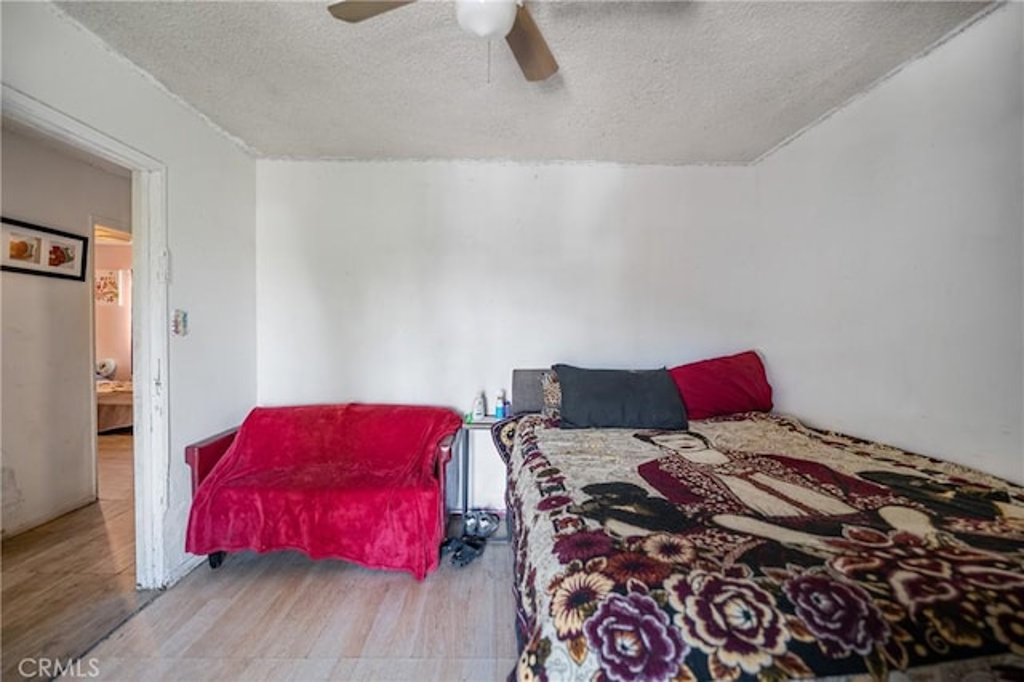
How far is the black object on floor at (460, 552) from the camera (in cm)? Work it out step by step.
Endpoints: (441, 549), (484, 549)
Actual span ≈ 24.6 cm
Apparent span = 484 - 441 = 43 px
Focal length ≈ 400 px
Distance from the camera = focal length × actual span / apparent span = 400 × 24.6 / 43 = 228.8 cm
